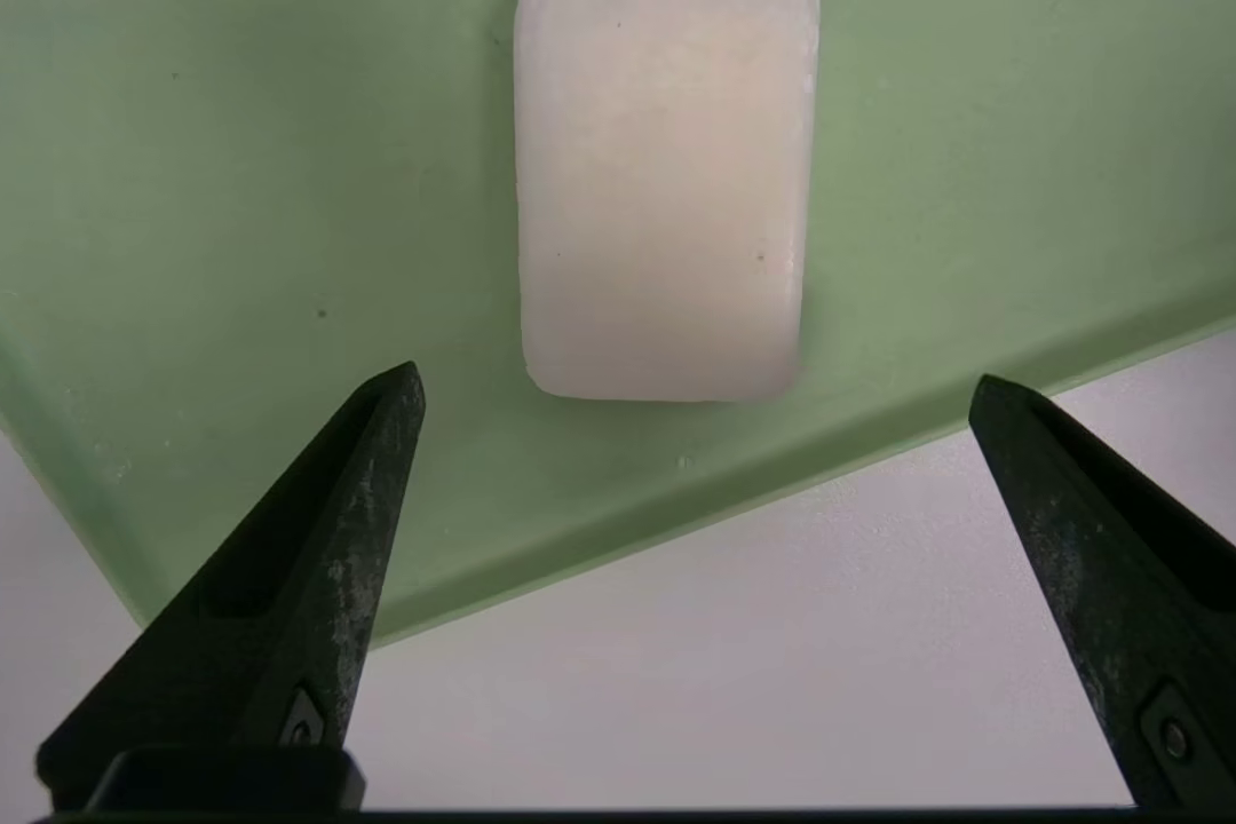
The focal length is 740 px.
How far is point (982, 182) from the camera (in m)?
0.165
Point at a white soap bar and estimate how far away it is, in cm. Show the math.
Location: (666, 84)
Endpoints: (519, 200), (806, 200)
Span in pixels = 806 − 519 = 287 px
True span ≈ 5.6 cm
Depth = focal length × true span ÷ span in pixels = 740 × 5.6 ÷ 287 = 14.4 cm
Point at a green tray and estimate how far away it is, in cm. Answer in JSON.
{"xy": [213, 192], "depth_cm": 17.7}
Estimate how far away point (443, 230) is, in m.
0.177
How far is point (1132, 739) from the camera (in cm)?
8.2
